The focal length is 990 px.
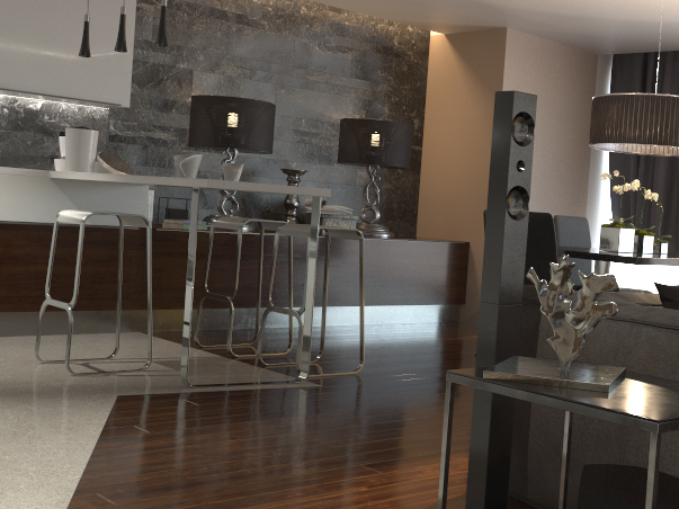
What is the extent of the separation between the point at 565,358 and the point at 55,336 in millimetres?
4713

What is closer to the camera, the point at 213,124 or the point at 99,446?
the point at 99,446

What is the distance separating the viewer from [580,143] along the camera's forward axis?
889cm

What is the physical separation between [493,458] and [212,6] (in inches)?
222

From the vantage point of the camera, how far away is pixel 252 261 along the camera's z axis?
7174 mm

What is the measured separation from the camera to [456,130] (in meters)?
8.56

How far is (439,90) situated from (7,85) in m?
3.69

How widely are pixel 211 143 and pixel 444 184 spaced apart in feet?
7.72

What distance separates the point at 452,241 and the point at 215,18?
101 inches

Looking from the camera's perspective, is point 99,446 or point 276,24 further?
point 276,24

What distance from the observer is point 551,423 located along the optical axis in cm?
291

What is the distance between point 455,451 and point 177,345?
9.24 ft

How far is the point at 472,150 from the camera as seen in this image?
330 inches

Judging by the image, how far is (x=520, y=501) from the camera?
126 inches

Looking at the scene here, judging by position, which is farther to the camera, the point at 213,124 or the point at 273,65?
the point at 273,65

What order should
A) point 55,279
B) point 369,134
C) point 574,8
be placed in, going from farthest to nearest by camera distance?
point 369,134 > point 574,8 > point 55,279

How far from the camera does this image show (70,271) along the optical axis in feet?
21.1

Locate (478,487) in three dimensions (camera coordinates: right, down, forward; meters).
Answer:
(0.38, 0.64, 2.71)

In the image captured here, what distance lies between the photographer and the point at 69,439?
151 inches

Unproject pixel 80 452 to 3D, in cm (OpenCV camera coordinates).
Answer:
(-88, 69, 367)

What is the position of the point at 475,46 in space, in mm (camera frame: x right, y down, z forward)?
(1160, -1780, 8391)

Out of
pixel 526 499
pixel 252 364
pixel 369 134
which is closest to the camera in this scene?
pixel 526 499

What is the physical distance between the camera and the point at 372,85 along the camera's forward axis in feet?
28.0
